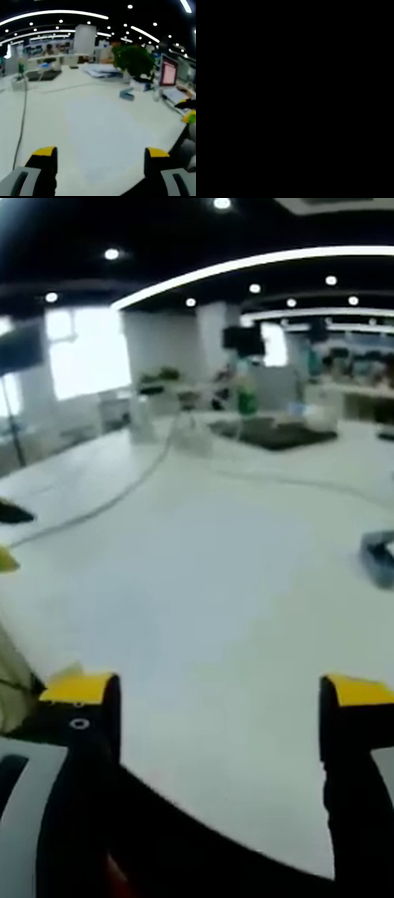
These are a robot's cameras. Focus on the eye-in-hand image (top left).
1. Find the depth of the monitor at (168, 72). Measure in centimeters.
56.1 centimeters from the camera.
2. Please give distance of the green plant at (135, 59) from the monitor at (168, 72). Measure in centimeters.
Roughly 29.6 centimeters in a straight line.
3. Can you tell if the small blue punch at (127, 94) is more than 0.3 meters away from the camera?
yes
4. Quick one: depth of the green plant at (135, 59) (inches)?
Somewhere near 20.9 inches.
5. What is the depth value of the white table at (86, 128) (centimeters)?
I'd estimate 26.3 centimeters.
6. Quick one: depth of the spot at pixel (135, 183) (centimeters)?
Maybe 12.5 centimeters.
